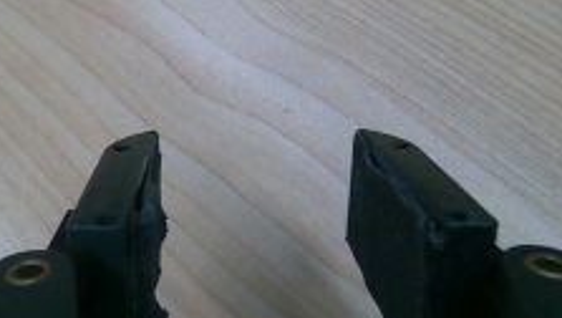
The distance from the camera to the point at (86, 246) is 2.7 inches.
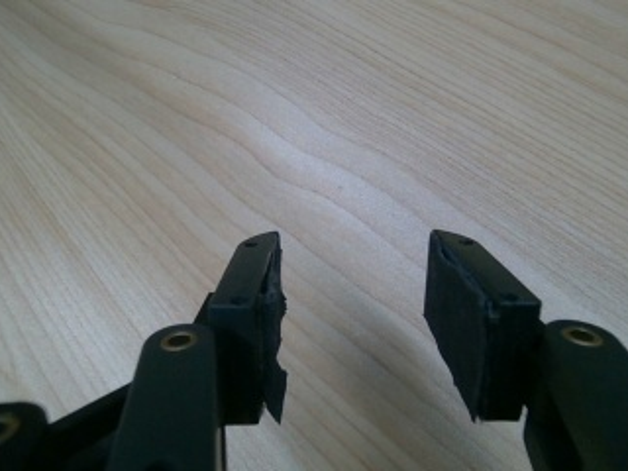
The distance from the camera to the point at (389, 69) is 6.9 inches.
